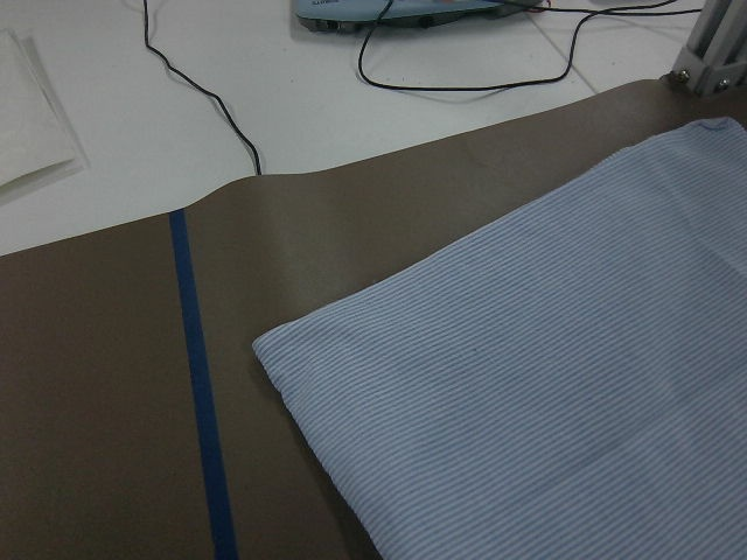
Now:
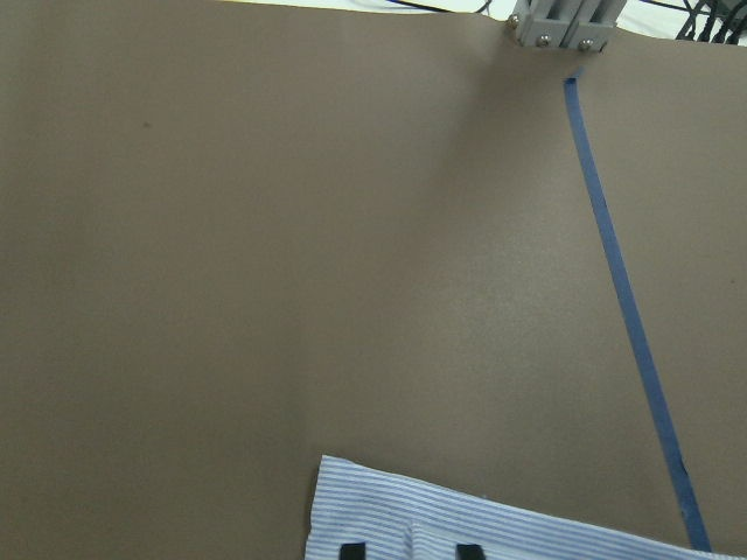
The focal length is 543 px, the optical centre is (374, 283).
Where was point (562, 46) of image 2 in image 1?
[739, 84]
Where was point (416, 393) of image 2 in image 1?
out of view
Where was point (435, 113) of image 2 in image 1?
[661, 188]
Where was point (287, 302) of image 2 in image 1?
[657, 439]
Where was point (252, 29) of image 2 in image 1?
[442, 164]
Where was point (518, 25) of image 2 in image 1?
[690, 78]
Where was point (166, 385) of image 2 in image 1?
out of view
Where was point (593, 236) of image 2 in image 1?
out of view
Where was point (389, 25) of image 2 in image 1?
[561, 116]
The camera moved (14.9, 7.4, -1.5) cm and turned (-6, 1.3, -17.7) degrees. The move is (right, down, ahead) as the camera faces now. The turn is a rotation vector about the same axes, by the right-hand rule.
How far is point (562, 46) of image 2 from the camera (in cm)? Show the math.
In image 1: (739, 84)
Lens distortion: small
With the camera's turn undone = (739, 84) rotated by (6, -1.3, 17.7) degrees = (786, 145)
Parallax in x = 786 - 562 = 224 px
Pixels from centre = 786 - 374 = 412 px
Depth = (focal length · move right - pixels from centre · move ahead) / parallax = (543 · 14.9 - 412 · (-1.5)) / 224 = (8090.7 - (-618)) / 224 = 8708.7 / 224 = 38.9 cm
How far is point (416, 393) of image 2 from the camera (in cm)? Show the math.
In image 1: out of view, so can't triangulate
Depth ≈ 27.0 cm
